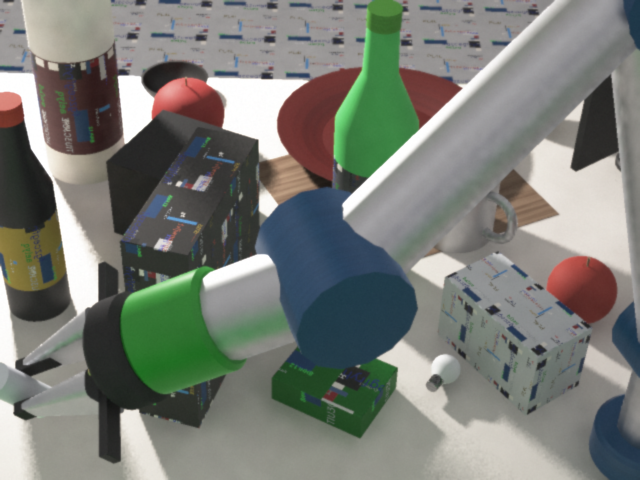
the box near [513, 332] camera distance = 100 centimetres
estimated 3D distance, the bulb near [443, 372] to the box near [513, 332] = 8 centimetres
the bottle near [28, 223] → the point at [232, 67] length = 198 centimetres
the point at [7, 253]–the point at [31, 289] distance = 4 centimetres
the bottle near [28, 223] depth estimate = 103 centimetres
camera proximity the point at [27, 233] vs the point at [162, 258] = the point at [162, 258]
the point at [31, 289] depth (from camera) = 108 centimetres
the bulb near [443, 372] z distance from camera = 104 centimetres
